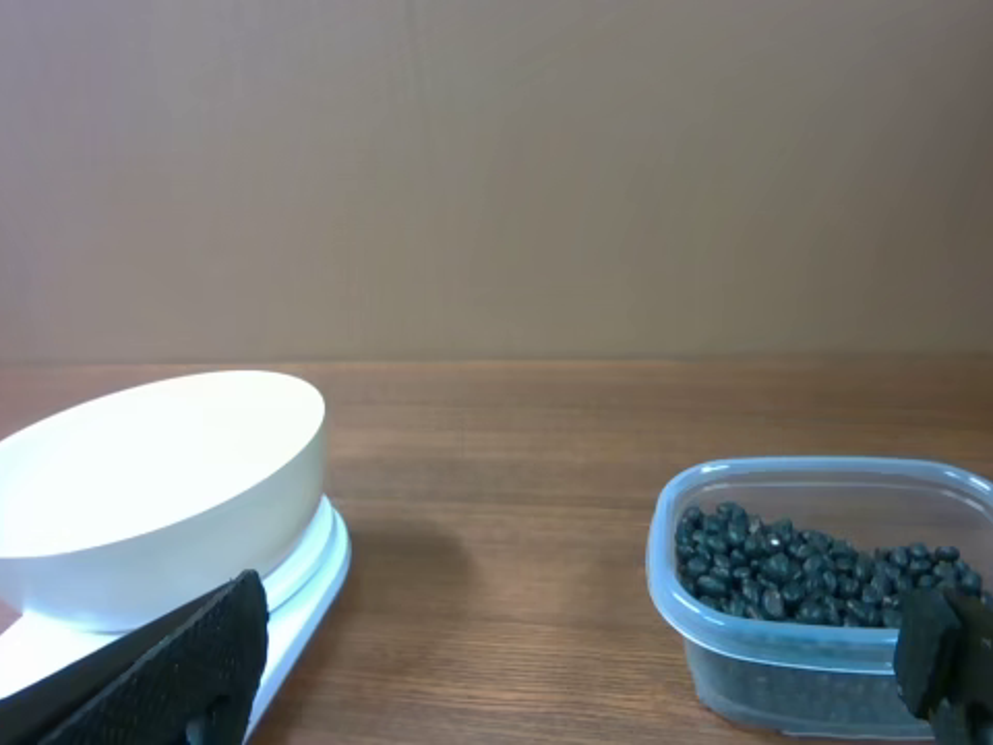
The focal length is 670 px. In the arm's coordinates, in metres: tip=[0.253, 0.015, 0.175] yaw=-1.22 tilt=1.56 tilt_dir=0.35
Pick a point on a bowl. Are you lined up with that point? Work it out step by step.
Bowl: pixel (147, 495)
Spot straight below the gripper: below the picture
Offset right in the picture ≈ -0.257 m
Offset up in the picture ≈ 0.230 m
Picture right, in the arm's axes = (cos(yaw), sin(yaw)) = (cos(-1.22), sin(-1.22)) = (0.344, -0.939)
Picture up, in the arm's axes = (-sin(yaw), cos(yaw)) = (0.939, 0.344)
Move = offset right × picture right + offset up × picture up = -0.257 × (0.344, -0.939) + 0.230 × (0.939, 0.344) = (0.128, 0.320) m
New position = tip + move = (0.253, 0.015) + (0.128, 0.320) = (0.381, 0.335) m
Distance to move = √(0.128² + 0.320²) = 0.345 m
Lined up (within 0.02 m)? 0.345 ≥ 0.02, so no
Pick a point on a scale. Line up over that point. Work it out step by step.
Scale: pixel (36, 648)
Spot straight below the gripper: below the picture
Offset right in the picture ≈ -0.278 m
Offset up in the picture ≈ 0.157 m
Picture right, in the arm's axes = (cos(yaw), sin(yaw)) = (cos(-1.22), sin(-1.22)) = (0.344, -0.939)
Picture up, in the arm's axes = (-sin(yaw), cos(yaw)) = (0.939, 0.344)
Move = offset right × picture right + offset up × picture up = -0.278 × (0.344, -0.939) + 0.157 × (0.939, 0.344) = (0.052, 0.315) m
New position = tip + move = (0.253, 0.015) + (0.052, 0.315) = (0.305, 0.330) m
Distance to move = √(0.052² + 0.315²) = 0.319 m
Already lined up (within 0.02 m)? 0.319 ≥ 0.02, so no
